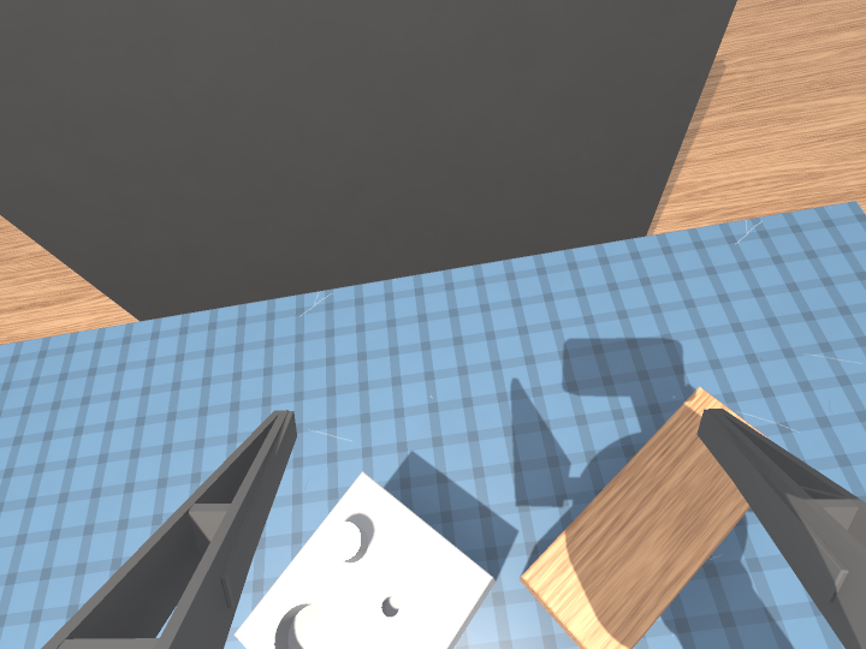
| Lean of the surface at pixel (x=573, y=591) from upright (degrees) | 90 deg |
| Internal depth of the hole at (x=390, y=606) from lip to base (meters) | 0.009 metres |
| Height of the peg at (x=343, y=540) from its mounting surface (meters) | 0.015 metres |
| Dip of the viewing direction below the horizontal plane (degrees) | 61 deg |
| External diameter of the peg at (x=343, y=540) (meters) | 0.018 metres |
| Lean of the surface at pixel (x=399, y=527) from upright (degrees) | 90 deg |
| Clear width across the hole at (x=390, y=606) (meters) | 0.009 metres |
